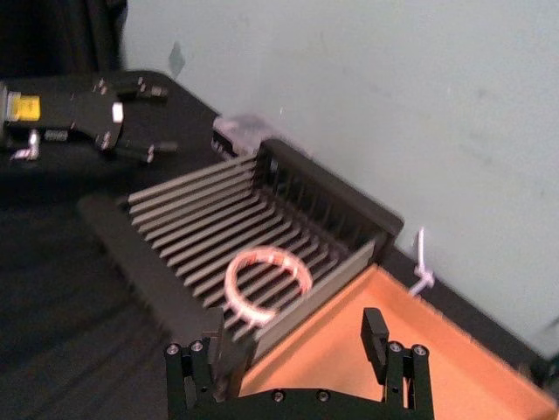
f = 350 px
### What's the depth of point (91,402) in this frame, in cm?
26.9 cm.

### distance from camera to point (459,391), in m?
0.328 m.

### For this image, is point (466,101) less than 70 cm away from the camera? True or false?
True.

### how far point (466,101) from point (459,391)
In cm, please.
29.2 cm.

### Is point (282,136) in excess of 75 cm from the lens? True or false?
False.

